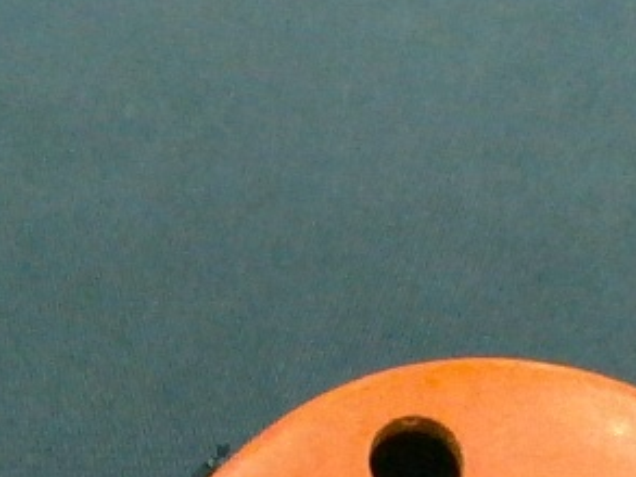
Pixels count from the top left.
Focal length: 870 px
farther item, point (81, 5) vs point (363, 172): point (81, 5)
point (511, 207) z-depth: 31.3 centimeters
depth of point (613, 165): 33.0 centimeters
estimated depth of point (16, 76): 38.9 centimeters
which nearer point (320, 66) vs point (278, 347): point (278, 347)
